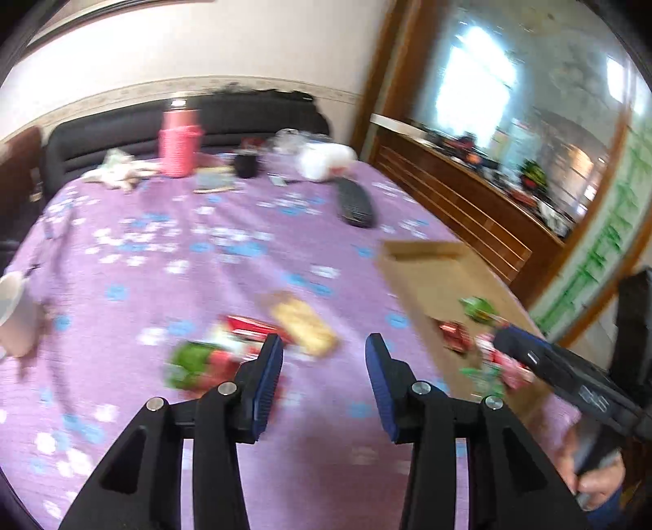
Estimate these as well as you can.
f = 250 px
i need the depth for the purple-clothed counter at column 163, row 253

It's about 28.1 cm away.

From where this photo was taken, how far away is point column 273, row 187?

That's 47.8 cm.

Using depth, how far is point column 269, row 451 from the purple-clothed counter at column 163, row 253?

26.7 cm or so.

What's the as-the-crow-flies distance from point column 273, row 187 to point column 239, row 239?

roughly 19.7 cm

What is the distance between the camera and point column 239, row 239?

The depth is 32.9 cm.

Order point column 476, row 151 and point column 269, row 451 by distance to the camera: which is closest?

Point column 269, row 451 is nearer.

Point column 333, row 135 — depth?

169.3 cm, roughly.

